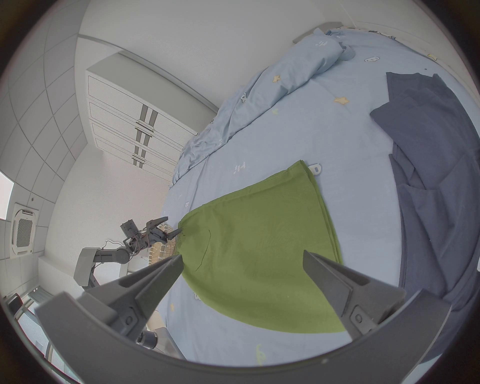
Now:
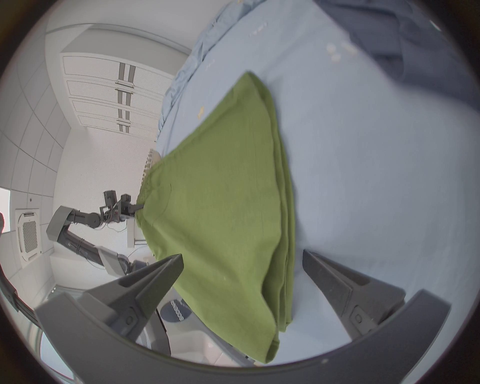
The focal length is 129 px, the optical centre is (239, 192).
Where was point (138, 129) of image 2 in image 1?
[152, 168]
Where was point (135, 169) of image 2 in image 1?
[142, 204]
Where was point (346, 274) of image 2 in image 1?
on the gripper
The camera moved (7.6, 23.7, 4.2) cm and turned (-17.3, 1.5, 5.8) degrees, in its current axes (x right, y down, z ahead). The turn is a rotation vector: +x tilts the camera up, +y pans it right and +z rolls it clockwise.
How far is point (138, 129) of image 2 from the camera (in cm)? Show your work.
Same point in image 1: (152, 168)
Lens distortion: too large to triangulate
Estimated depth ≈ 172.7 cm
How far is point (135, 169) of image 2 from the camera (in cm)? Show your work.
Same point in image 1: (142, 204)
Lens distortion: too large to triangulate
Estimated depth ≈ 229.6 cm
